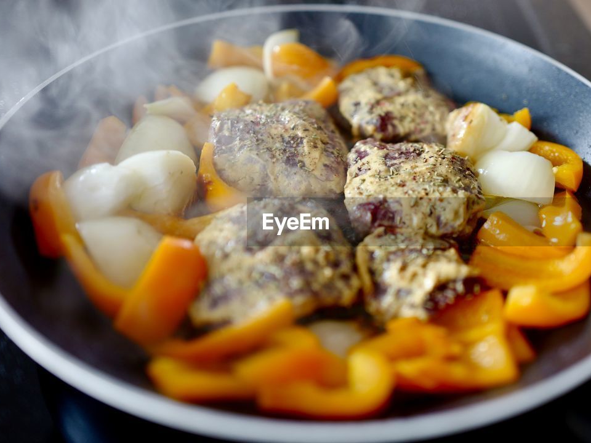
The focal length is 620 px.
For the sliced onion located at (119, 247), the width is three centimetres.
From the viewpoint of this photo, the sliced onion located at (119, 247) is twenty-five centimetres away.
